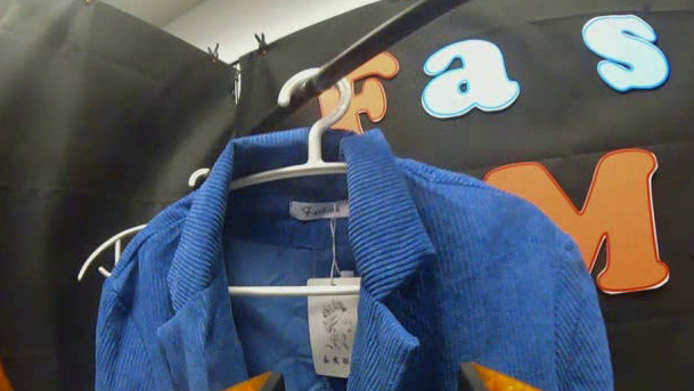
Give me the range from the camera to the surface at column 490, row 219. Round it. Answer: about 0.23 m
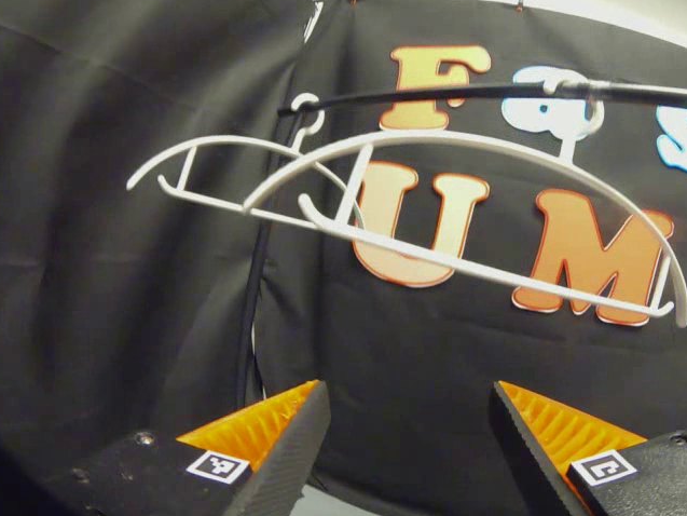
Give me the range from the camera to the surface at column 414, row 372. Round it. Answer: about 0.73 m
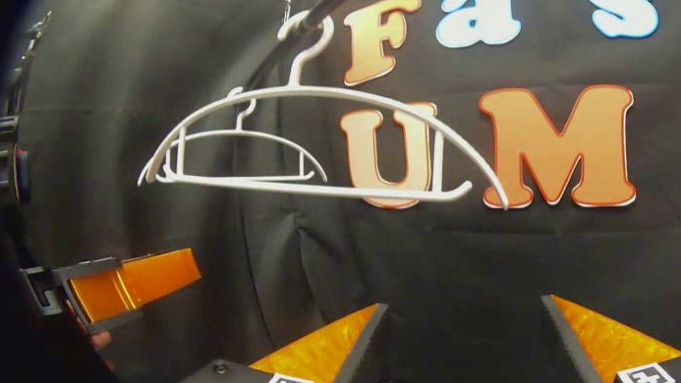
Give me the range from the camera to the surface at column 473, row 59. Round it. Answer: about 0.73 m
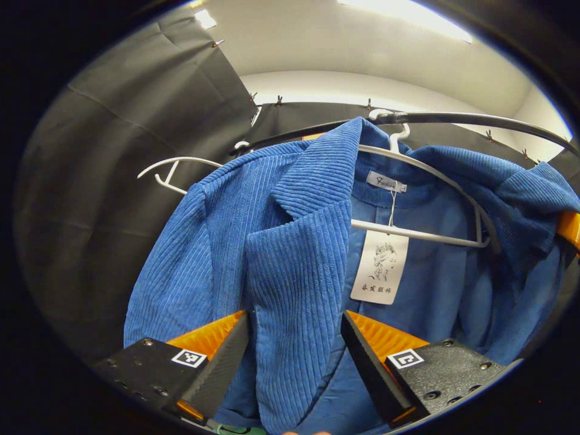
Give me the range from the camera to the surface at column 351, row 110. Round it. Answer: about 0.78 m
